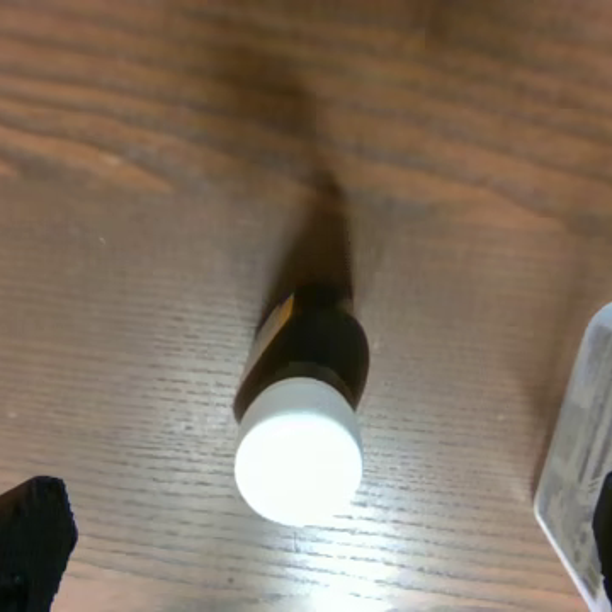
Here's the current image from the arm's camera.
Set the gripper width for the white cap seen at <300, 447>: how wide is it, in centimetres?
About 2.8 centimetres, judging by the image.

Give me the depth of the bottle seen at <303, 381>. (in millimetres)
134 millimetres from the camera.

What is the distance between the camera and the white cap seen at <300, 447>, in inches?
Estimated at 4.8 inches.

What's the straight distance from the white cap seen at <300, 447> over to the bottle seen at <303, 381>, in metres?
That's roughly 0.018 metres.

